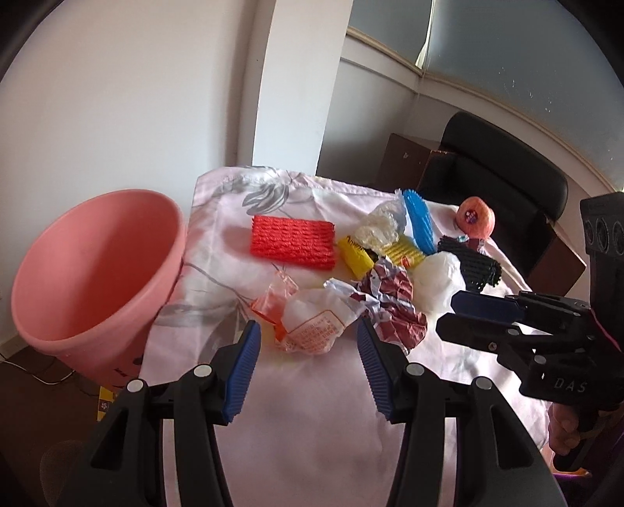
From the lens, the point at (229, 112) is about 0.59 metres away.
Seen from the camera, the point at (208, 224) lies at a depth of 0.25 metres.
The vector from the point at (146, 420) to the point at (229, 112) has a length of 0.76 metres.
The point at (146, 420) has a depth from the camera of 0.05 metres.
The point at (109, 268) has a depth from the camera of 0.26 metres.
